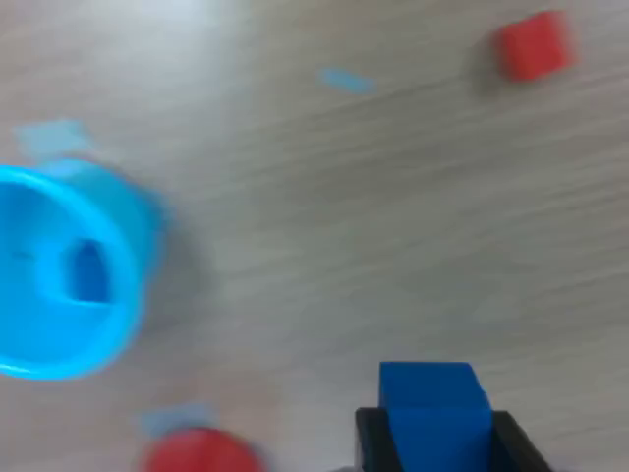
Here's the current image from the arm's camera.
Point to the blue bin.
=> [59, 276]
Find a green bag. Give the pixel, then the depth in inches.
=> Green bag not visible
